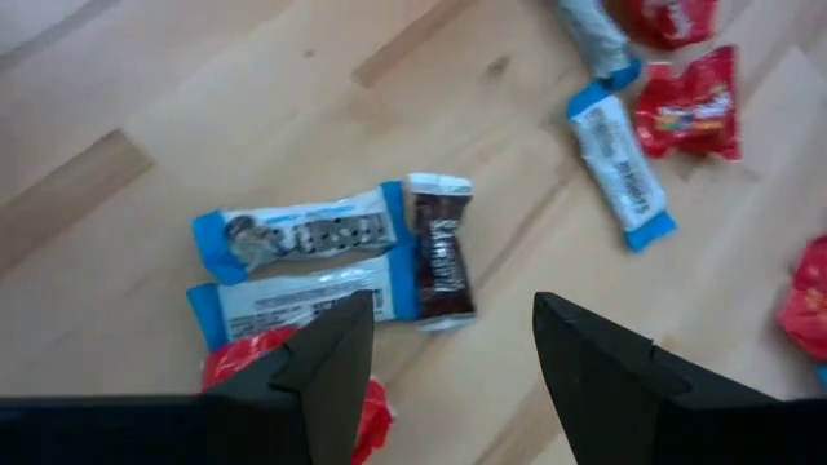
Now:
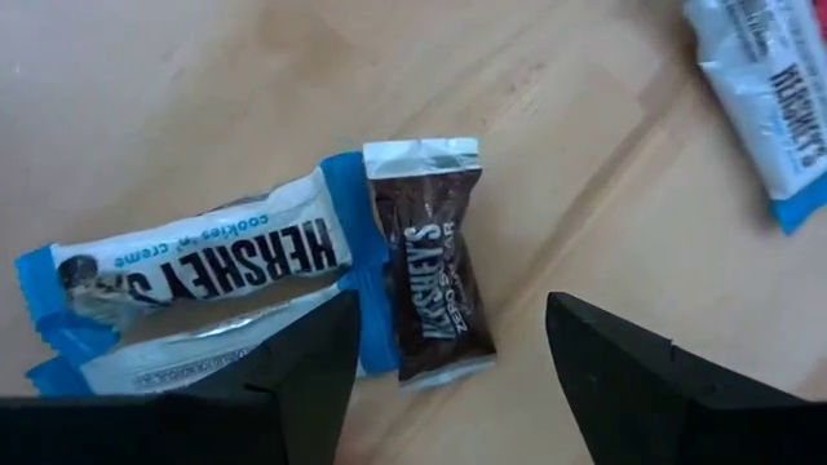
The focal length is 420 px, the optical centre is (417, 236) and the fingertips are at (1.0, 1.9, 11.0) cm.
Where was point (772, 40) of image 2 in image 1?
[614, 147]
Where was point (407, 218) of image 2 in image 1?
[432, 216]
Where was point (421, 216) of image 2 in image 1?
[439, 216]
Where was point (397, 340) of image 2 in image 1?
[420, 291]
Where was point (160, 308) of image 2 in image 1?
[281, 256]
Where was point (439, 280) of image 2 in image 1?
[447, 253]
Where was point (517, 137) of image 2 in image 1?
[488, 184]
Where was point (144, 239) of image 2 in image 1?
[283, 210]
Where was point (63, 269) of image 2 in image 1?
[232, 223]
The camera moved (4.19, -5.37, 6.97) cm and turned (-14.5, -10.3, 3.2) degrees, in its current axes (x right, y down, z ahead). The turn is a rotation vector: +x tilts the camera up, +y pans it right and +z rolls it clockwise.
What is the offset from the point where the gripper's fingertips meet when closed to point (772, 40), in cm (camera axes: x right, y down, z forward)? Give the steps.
Same point in image 1: (614, 147)
Lens distortion: small
Without the rotation = (614, 147) rotated by (14.5, 10.3, -3.2) degrees = (734, -8)
Shift in y = -8 − 40 = -48 px
Pixels from centre = -8 − 236 = -244 px
Depth = (focal length × move down − pixels from centre × move ahead) / shift = (420 × (-5.37) − (-244) × 6.97) / (-48) = (-2255.4 − (-1700.68)) / (-48) = -554.72 / (-48) = 11.6 cm
Right of the camera = (x − centre x) × depth / focal length = (772 − 417) × 11.6 / 420 = 9.8 cm
Down from the camera = (y − centre y) × depth / focal length = (40 − 236) × 11.6 / 420 = -5.4 cm
From the fingertips = (right, down, depth) − fingertips = (9.8, -5.4, 11.6) − (1.0, 1.9, 11.0) = (8.8, -7.3, 0.6) cm
Would closing now pinch that exact spot? no
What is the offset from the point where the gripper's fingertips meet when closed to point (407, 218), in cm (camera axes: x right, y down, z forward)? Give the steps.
Same point in image 1: (432, 216)
Lens distortion: small
Without the rotation = (432, 216) rotated by (14.5, 10.3, -3.2) degrees = (507, 101)
Shift in y = 101 − 218 = -117 px
Pixels from centre = 101 − 236 = -135 px
Depth = (focal length × move down − pixels from centre × move ahead) / shift = (420 × (-5.37) − (-135) × 6.97) / (-117) = (-2255.4 − (-940.95)) / (-117) = -1314.45 / (-117) = 11.2 cm
Right of the camera = (x − centre x) × depth / focal length = (407 − 417) × 11.2 / 420 = -0.3 cm
Down from the camera = (y − centre y) × depth / focal length = (218 − 236) × 11.2 / 420 = -0.5 cm
From the fingertips = (right, down, depth) − fingertips = (-0.3, -0.5, 11.2) − (1.0, 1.9, 11.0) = (-1.3, -2.4, 0.2) cm
Would closing now pinch that exact spot? no
